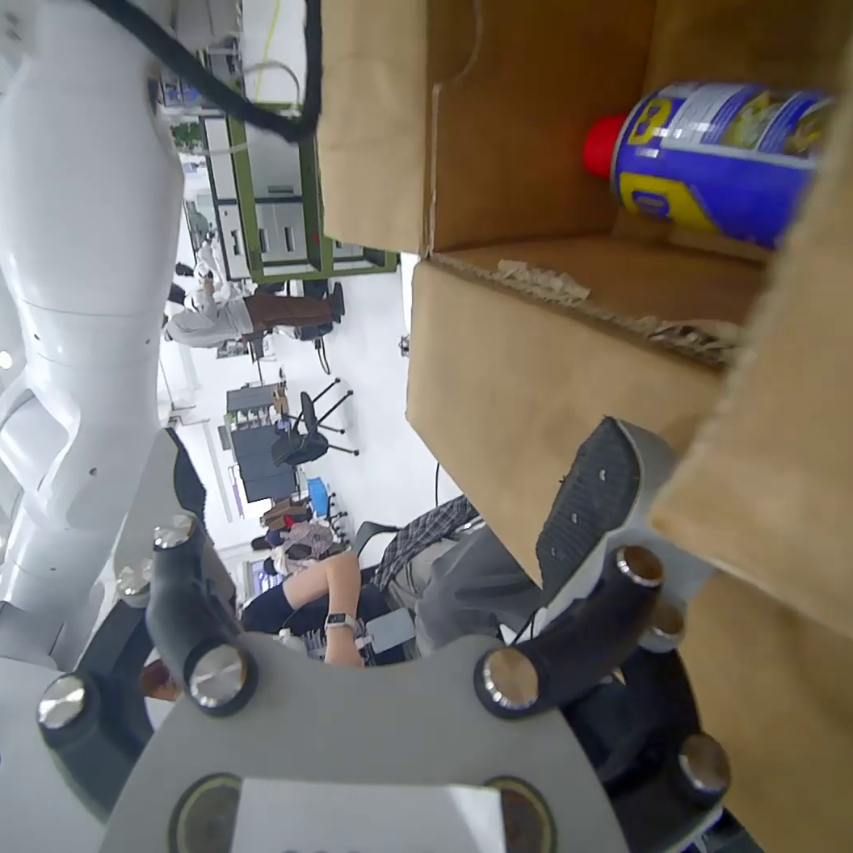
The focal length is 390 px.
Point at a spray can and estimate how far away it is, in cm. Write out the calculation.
Pixel: (724, 158)
Opposite edges: (683, 223), (720, 83)
Span in pixels = sqrt((720 - 683)^2 + (223 - 83)^2) = 145 px
Actual span: about 6.0 cm
Depth = focal length * actual span / span in pixels = 390 * 6.0 / 145 = 16.1 cm
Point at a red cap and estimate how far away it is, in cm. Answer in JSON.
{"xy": [598, 149], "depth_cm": 21.6}
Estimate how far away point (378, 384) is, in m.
2.64
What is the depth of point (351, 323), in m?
2.92
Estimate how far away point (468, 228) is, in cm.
24.1
